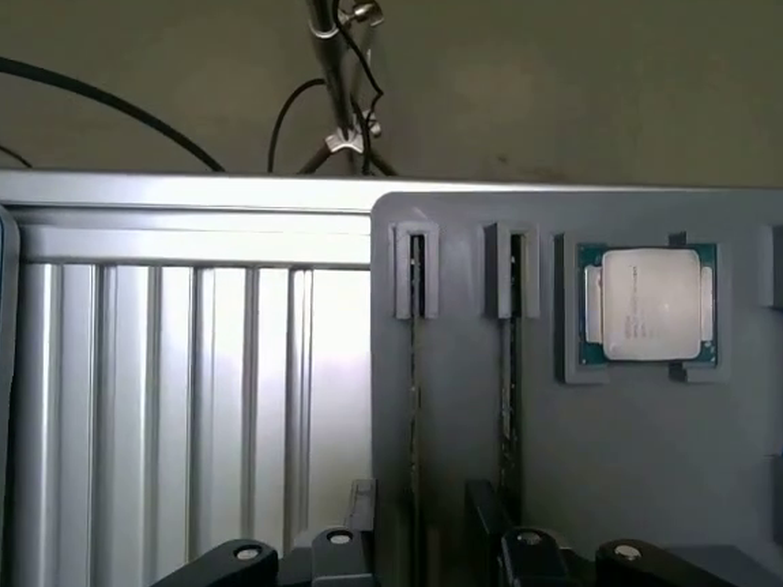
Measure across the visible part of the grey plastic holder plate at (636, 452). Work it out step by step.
Real span ≈ 14.4 cm
Edges: (594, 191), (594, 549)
Apparent span = 549 - 191 = 358 px
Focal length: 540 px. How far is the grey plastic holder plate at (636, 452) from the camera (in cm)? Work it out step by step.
Distance from the camera = focal length · real span / apparent span = 540 · 14.4 / 358 = 21.7 cm
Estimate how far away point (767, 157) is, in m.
1.07
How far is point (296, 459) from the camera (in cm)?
22.2
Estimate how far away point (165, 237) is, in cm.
21.9
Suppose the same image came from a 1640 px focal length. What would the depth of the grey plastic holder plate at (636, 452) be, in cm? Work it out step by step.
Distance from the camera = focal length · real span / apparent span = 1640 · 14.4 / 358 = 66.0 cm
